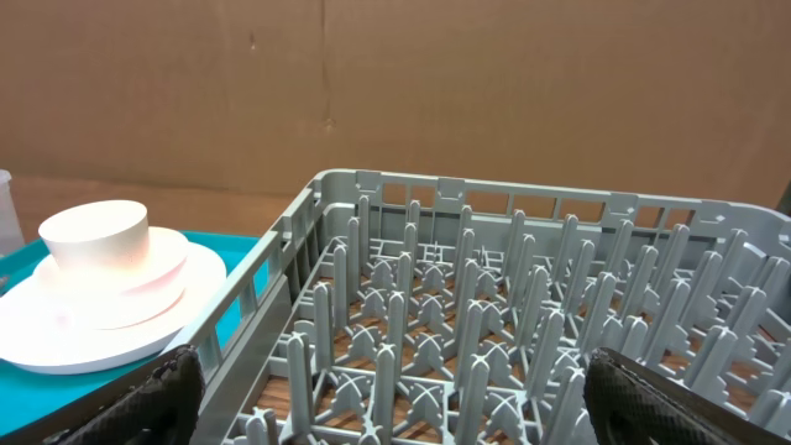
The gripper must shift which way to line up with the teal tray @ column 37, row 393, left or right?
Hmm, left.
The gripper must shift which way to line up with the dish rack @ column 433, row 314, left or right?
Hmm, right.
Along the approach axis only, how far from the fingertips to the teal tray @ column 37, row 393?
I'd say 139 millimeters.
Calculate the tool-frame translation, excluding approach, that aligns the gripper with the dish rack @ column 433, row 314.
Move 36 millimeters right and 157 millimeters down.
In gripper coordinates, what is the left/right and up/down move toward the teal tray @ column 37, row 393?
It's 260 millimeters left and 165 millimeters down.
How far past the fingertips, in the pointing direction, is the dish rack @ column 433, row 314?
That'd be 224 millimeters.
